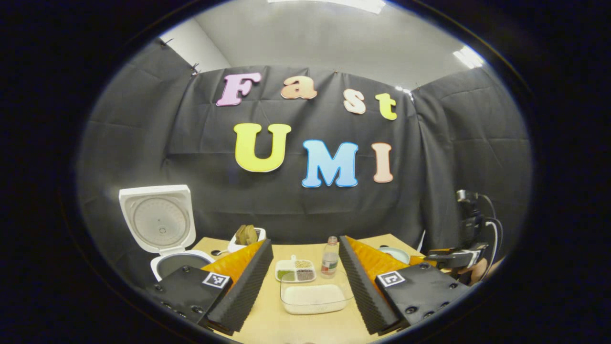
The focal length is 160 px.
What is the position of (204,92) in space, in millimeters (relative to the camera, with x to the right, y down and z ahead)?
(-759, -687, 789)

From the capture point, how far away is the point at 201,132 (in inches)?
31.55

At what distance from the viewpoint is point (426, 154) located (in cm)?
85.3

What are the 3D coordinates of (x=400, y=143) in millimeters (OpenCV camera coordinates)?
(755, -277, 1028)

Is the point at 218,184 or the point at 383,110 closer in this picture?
the point at 218,184

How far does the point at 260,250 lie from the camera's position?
0.118 m

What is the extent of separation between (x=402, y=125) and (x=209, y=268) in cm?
139.5

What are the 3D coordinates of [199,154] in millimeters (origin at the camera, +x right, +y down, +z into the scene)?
(-690, -143, 800)

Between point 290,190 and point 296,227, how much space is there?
0.283 meters

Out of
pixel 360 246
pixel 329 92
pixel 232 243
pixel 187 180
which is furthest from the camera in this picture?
pixel 329 92

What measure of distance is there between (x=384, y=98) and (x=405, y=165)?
660 millimetres

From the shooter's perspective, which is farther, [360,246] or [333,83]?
[333,83]

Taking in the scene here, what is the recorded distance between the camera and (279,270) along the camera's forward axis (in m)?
0.546

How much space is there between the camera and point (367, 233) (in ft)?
3.291

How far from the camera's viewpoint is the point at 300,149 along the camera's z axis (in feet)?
3.051

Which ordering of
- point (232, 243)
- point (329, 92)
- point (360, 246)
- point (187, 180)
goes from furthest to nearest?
point (329, 92)
point (187, 180)
point (232, 243)
point (360, 246)

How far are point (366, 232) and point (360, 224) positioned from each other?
0.107 m

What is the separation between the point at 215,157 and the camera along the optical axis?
32.70 inches

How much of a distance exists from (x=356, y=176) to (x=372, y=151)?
239mm

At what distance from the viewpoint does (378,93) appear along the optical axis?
3.350 feet

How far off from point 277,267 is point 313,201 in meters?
0.504

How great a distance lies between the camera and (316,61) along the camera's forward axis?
1.599 meters
